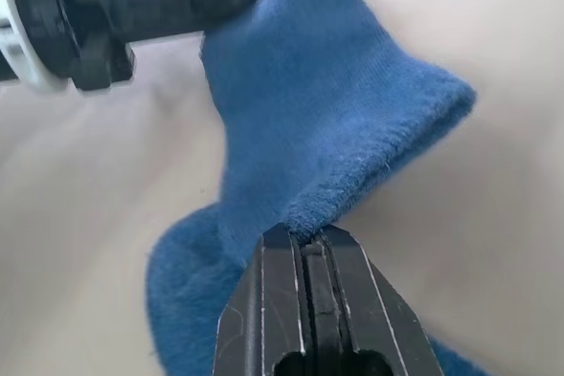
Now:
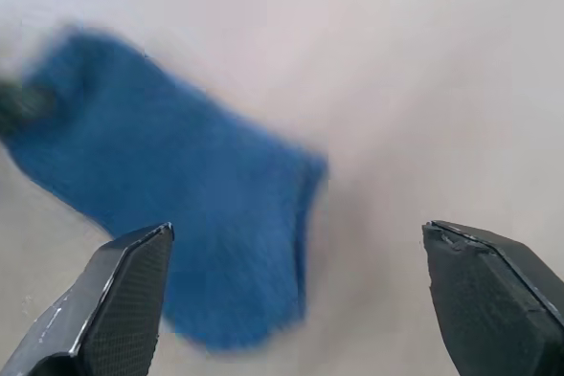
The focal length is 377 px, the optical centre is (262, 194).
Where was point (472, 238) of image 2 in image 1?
on the gripper
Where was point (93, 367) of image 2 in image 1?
on the gripper
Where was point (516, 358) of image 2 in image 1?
on the gripper
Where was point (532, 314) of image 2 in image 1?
on the gripper
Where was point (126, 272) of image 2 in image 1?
on the gripper
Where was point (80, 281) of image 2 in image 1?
on the gripper
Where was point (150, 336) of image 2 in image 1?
on the gripper
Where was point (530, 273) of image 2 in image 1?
on the gripper
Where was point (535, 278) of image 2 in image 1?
on the gripper
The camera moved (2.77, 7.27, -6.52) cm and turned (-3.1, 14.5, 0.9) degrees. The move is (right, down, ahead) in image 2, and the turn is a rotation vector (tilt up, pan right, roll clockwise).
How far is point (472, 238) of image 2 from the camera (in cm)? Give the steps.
In image 1: it moves with the camera, so can't triangulate
Estimated depth: about 7.9 cm
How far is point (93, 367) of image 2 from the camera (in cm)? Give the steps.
In image 1: it moves with the camera, so can't triangulate
Estimated depth: about 5.9 cm
